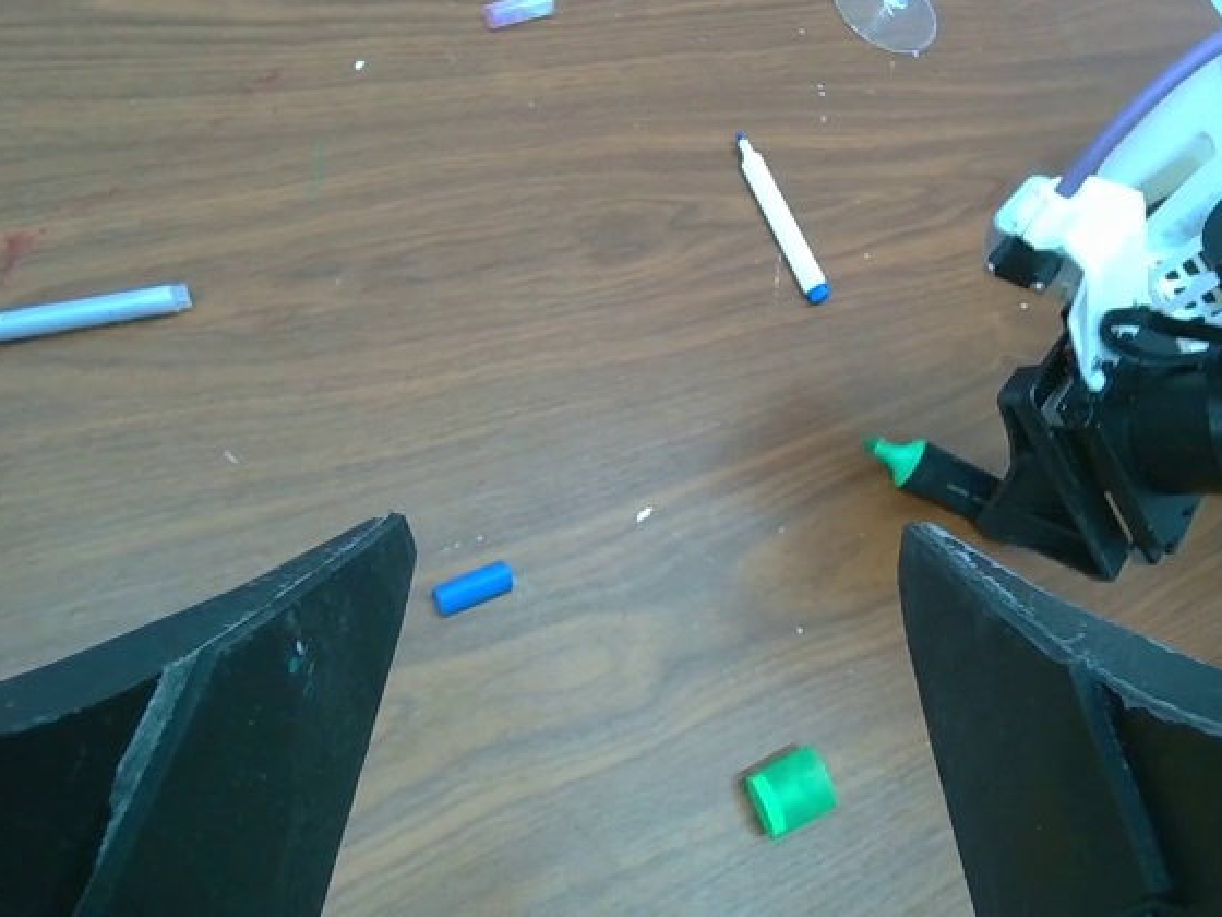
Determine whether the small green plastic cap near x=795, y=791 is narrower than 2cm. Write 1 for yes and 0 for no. 0
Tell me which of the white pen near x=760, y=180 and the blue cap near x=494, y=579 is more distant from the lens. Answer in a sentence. I'd go with the white pen.
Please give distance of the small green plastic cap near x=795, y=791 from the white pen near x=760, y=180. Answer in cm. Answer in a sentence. It's about 31.2cm.
